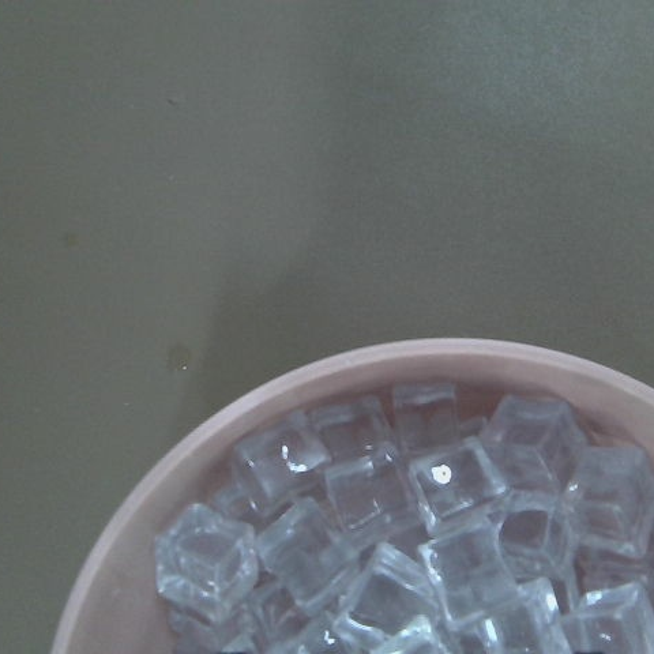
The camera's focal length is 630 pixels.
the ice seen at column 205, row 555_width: 3.2cm
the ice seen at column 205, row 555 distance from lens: 19.0cm
